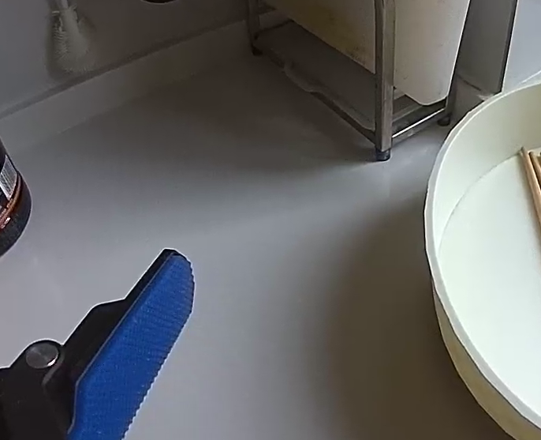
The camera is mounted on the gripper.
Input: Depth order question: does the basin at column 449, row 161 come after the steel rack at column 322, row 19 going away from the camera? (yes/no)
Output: No
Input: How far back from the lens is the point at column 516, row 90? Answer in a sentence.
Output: Relative to the camera, the point at column 516, row 90 sits at a depth of 28.3 centimeters.
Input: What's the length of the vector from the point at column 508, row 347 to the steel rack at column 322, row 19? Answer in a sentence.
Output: Measured point to point, the point at column 508, row 347 and the steel rack at column 322, row 19 are 28.1 centimeters apart.
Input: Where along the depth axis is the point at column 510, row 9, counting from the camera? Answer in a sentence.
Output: The point at column 510, row 9 is at a depth of 29.2 centimeters.
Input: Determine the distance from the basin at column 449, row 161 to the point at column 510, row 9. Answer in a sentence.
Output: Between the basin at column 449, row 161 and the point at column 510, row 9, the distance is 13.8 centimeters.
